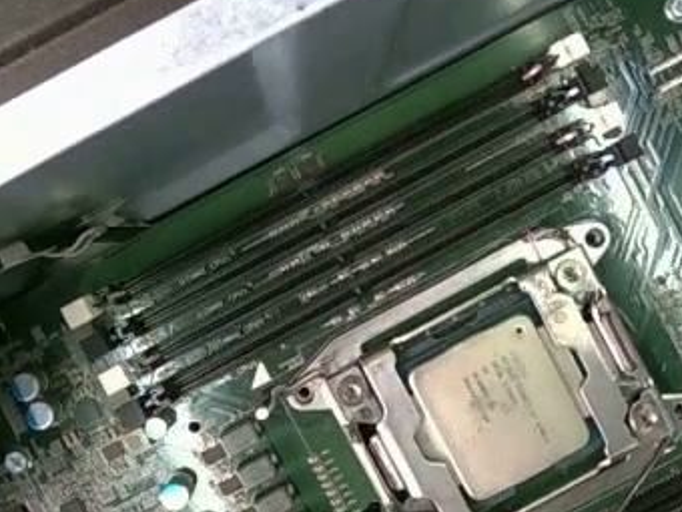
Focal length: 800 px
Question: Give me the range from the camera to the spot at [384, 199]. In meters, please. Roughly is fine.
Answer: 0.23 meters.

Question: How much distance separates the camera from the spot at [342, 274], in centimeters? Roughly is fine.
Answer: 23 centimeters.

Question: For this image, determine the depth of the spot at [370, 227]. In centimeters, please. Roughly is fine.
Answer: 23 centimeters.

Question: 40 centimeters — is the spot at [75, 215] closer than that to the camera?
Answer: Yes.

